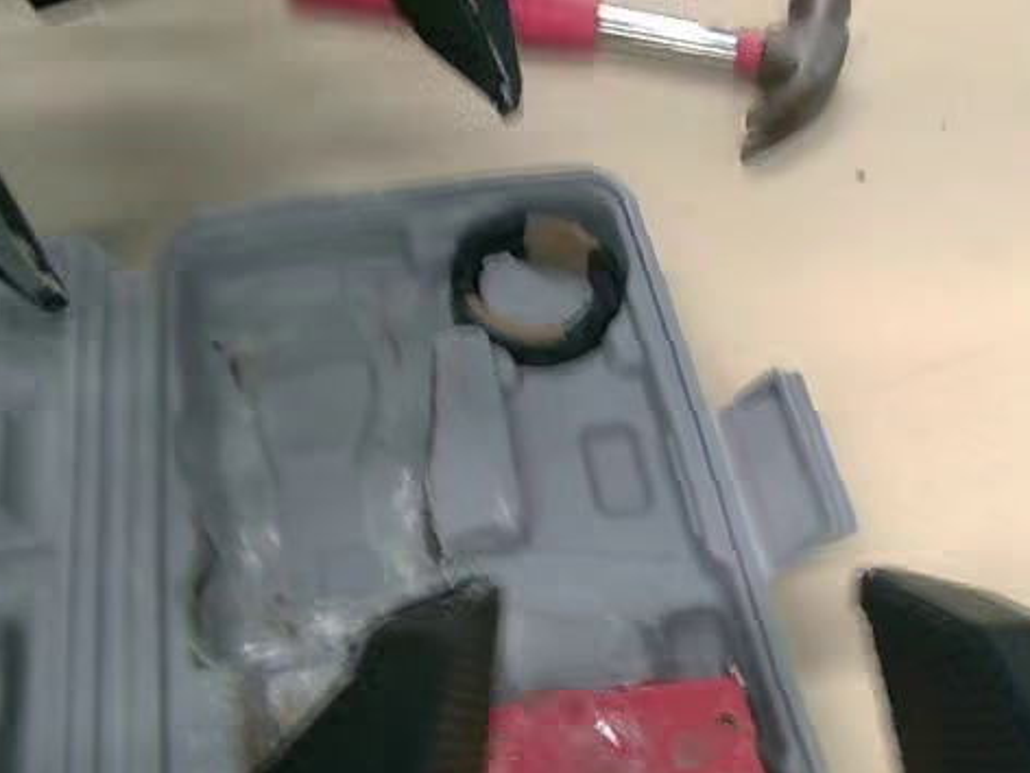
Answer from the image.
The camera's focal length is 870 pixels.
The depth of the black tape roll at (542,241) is two hundred twenty-two millimetres.
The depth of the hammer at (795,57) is two hundred fifty-nine millimetres.
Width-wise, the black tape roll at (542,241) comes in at forty-four millimetres.
